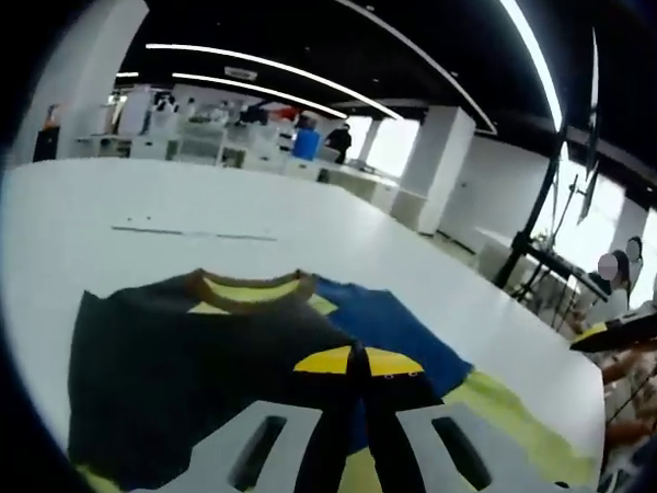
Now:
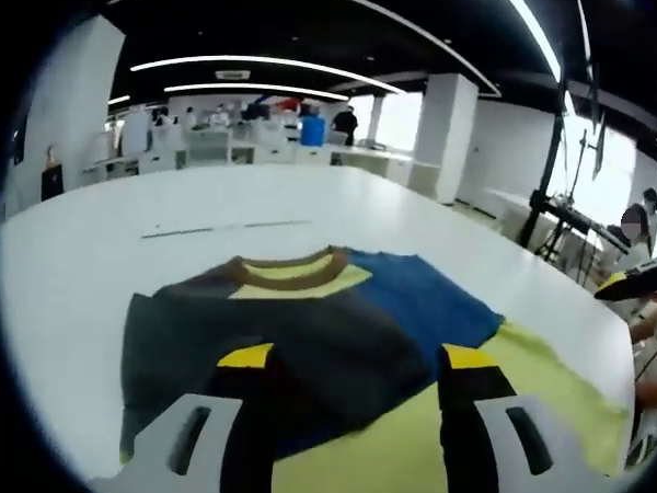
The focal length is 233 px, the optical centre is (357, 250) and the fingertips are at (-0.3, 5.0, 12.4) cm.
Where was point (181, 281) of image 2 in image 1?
[140, 285]
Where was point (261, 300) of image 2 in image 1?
[220, 319]
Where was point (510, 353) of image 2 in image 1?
[474, 401]
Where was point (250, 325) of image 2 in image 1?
[204, 347]
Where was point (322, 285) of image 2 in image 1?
[282, 313]
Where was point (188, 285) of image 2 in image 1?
[146, 292]
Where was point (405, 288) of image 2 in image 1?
[370, 327]
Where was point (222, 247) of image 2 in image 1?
[189, 254]
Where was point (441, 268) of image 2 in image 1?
[412, 309]
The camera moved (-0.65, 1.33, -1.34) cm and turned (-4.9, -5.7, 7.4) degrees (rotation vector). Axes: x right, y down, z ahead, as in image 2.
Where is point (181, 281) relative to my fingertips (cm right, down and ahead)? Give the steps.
Match in image 1: (140, 285)
Lens distortion: too large to triangulate
Estimated depth ≈ 18.7 cm
Right of the camera ≈ -18.0 cm
Down from the camera ≈ 3.1 cm
From the fingertips = (right, down, depth) − fingertips = (-18.0, 3.1, 18.7) − (-0.3, 5.0, 12.4) = (-17.7, -1.9, 6.3) cm
Would closing now pinch that exact spot? no
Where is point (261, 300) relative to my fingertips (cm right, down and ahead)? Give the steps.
Match in image 1: (220, 319)
Lens distortion: too large to triangulate
Estimated depth ≈ 18.4 cm
Right of the camera ≈ -8.2 cm
Down from the camera ≈ 4.3 cm
From the fingertips = (right, down, depth) − fingertips = (-8.2, 4.3, 18.4) − (-0.3, 5.0, 12.4) = (-7.9, -0.7, 6.0) cm
Would closing now pinch that exact spot? no
